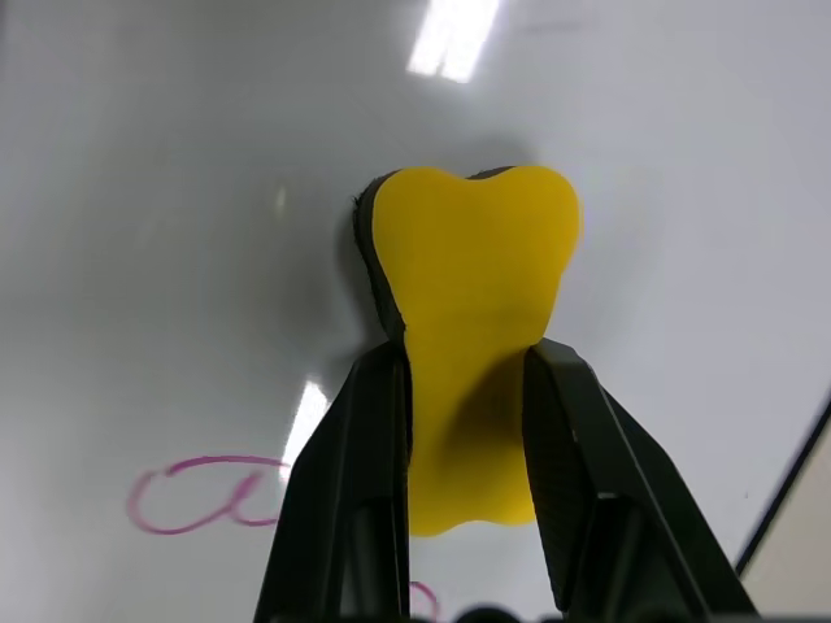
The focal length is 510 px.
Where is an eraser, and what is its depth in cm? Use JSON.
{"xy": [471, 313], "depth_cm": 8.5}
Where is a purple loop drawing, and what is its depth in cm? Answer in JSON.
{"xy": [194, 496], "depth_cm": 11.4}
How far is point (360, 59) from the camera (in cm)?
9.2
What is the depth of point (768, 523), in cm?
14.9
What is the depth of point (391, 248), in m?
0.081
